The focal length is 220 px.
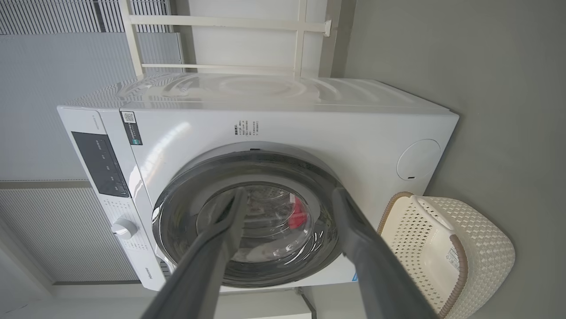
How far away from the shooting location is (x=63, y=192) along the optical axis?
116.6cm

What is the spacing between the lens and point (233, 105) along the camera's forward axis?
39.6 centimetres

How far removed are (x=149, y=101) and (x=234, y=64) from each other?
0.665 m

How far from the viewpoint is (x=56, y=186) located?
114.6cm

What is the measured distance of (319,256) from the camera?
57.0cm

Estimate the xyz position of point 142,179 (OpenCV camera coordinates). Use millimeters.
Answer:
(-301, 40, 447)

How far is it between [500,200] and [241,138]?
0.467 meters

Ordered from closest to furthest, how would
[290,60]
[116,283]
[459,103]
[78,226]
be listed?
[459,103]
[290,60]
[78,226]
[116,283]

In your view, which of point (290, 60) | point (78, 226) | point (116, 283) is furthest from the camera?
point (116, 283)

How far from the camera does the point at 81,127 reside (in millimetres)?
395

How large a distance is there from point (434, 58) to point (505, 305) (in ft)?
1.662

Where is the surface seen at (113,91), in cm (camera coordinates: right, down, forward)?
(-37.8, -15.2, 45.8)

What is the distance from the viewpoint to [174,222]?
0.452 meters

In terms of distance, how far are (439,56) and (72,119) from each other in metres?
0.771

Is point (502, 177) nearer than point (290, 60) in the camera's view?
Yes

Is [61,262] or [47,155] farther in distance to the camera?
[61,262]

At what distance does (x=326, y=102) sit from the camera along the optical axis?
0.441 metres

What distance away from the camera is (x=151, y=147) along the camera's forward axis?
0.408 meters

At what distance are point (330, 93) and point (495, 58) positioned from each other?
297 millimetres

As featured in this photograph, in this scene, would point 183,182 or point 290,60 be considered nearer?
point 183,182

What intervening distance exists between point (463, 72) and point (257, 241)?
63.2 cm

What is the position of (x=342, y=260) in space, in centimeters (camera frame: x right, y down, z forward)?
(16.8, 29.3, 62.5)

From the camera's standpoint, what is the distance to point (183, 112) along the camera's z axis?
0.376 m
